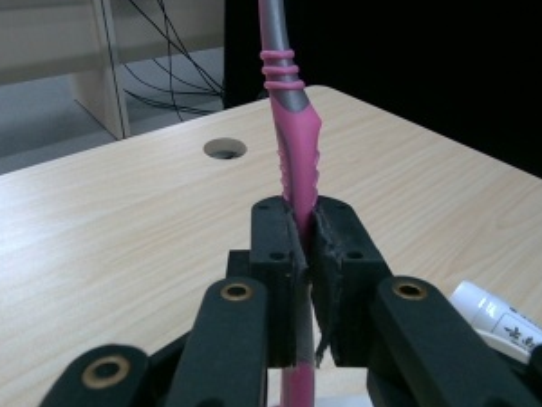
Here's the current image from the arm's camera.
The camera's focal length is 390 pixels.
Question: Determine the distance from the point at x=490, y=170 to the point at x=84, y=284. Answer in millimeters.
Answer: 446 mm

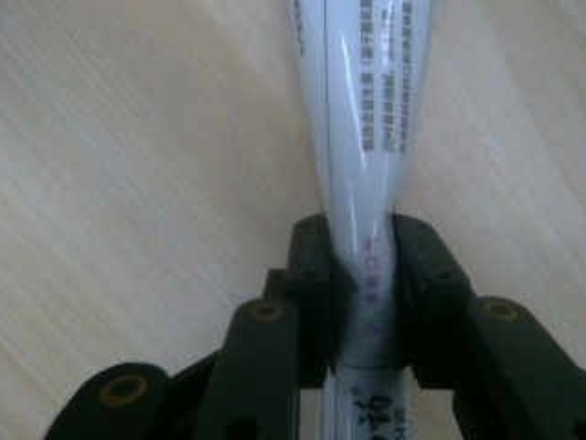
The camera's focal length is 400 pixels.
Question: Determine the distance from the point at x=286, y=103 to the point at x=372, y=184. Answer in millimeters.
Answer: 48 mm

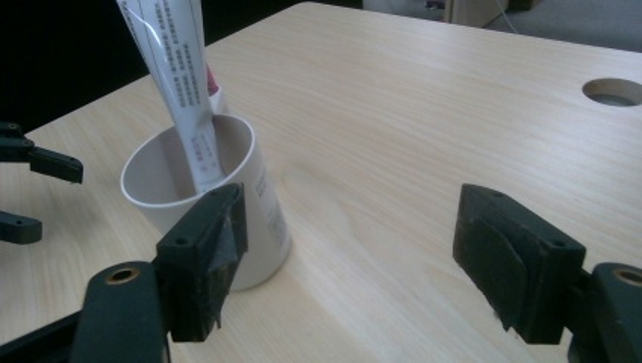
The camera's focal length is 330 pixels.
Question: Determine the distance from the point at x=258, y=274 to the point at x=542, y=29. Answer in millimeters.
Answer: 2068 mm

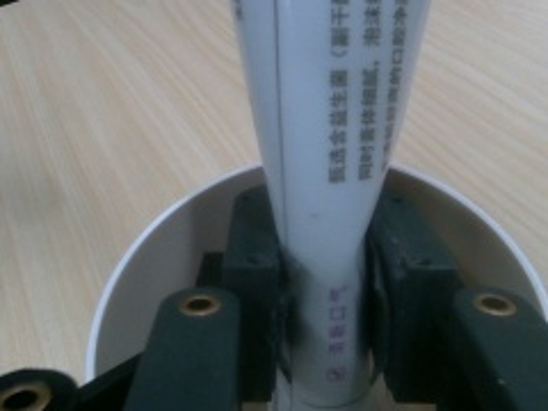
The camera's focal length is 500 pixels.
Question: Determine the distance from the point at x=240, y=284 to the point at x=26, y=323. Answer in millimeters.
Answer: 167 mm

